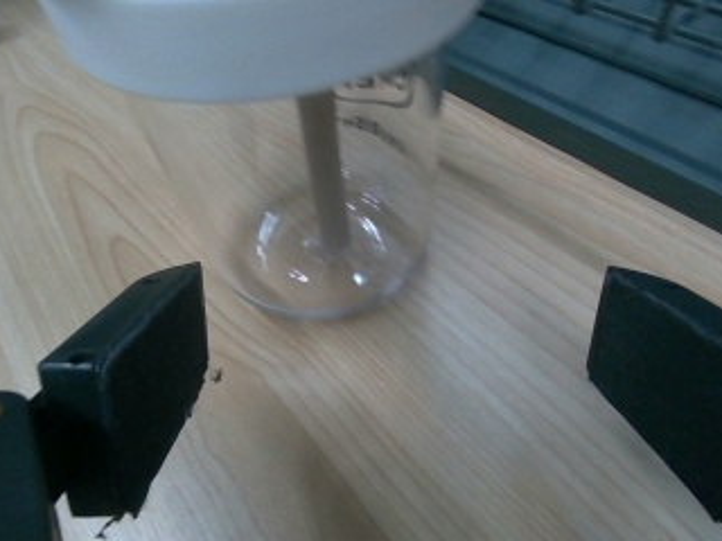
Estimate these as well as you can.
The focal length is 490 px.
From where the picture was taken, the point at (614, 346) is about 88 mm away.
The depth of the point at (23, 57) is 265 mm.
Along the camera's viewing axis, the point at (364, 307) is 152 mm out.
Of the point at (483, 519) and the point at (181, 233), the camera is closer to the point at (483, 519).
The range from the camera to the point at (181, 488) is 123 mm.
